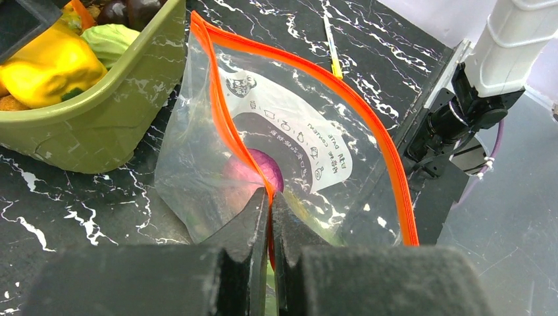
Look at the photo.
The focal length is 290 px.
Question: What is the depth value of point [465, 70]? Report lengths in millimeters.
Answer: 392 millimetres.

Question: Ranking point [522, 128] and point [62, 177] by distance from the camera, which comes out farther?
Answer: Point [522, 128] is further.

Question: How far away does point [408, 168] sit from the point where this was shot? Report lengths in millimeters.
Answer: I'd say 468 millimetres.

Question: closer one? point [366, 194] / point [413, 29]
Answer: I'd say point [366, 194].

